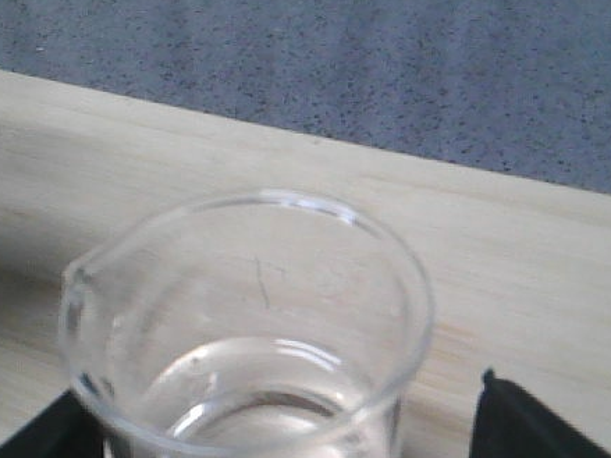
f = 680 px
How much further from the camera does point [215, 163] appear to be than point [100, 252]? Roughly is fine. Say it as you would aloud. Four centimetres
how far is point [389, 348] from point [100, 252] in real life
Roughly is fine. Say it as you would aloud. Eight centimetres
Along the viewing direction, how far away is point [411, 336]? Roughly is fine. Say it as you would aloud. Sixteen centimetres
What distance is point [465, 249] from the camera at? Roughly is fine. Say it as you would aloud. Nineteen centimetres
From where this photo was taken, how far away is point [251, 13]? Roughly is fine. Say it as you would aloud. Thirty-eight centimetres
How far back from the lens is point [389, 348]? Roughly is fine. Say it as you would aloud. Sixteen centimetres
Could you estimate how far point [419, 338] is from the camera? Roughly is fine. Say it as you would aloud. Sixteen centimetres
